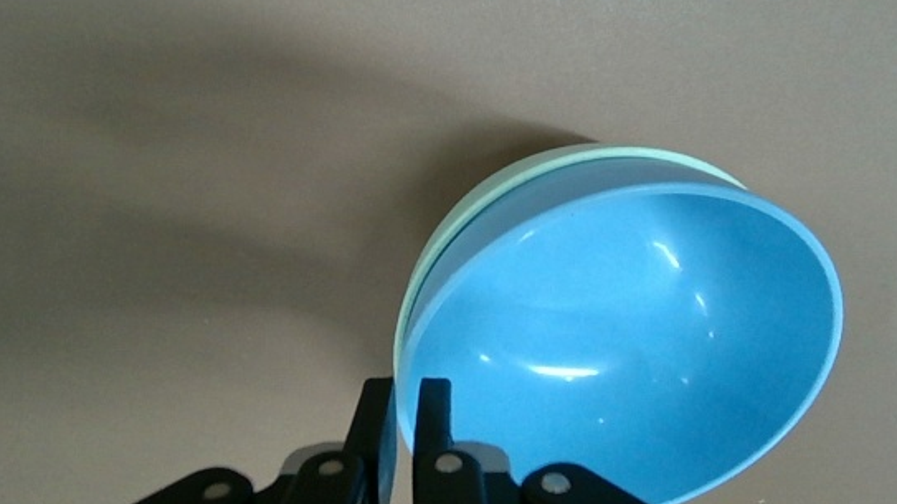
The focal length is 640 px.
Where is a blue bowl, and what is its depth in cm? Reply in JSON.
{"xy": [628, 319], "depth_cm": 22.2}
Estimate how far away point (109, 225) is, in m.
0.23
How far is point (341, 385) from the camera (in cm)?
25.9
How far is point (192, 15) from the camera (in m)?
0.21
